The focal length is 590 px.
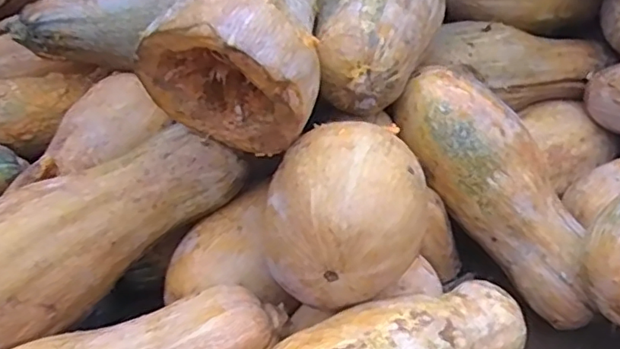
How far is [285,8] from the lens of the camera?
47.8 centimetres

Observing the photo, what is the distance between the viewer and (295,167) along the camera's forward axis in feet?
1.529

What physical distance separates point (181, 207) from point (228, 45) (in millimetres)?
196

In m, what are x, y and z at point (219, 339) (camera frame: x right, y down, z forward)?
(-0.065, 0.119, 0.436)

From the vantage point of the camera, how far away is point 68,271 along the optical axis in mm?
500

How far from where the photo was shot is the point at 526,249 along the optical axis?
0.614m

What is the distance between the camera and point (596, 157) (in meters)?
0.735

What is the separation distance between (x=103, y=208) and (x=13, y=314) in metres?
0.106

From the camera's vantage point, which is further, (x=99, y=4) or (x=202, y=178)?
(x=99, y=4)

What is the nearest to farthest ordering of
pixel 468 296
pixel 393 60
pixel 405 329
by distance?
pixel 405 329 < pixel 468 296 < pixel 393 60

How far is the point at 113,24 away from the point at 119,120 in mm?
143

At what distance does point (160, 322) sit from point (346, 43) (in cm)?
29.5

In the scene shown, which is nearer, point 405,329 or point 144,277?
point 405,329

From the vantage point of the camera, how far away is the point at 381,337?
1.349 feet

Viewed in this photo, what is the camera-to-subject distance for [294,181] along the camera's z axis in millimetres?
457

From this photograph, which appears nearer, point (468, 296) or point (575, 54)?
point (468, 296)

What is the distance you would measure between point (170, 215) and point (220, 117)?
0.106 metres

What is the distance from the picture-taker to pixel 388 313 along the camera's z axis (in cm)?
43.1

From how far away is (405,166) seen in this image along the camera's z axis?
1.507ft

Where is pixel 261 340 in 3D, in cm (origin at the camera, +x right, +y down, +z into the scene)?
(-3.6, 12.3, 45.0)

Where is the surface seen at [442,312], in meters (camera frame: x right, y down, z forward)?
(0.102, 0.105, 0.452)

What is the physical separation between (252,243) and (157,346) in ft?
0.468

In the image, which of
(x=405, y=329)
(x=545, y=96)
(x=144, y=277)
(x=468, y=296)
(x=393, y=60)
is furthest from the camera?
(x=545, y=96)
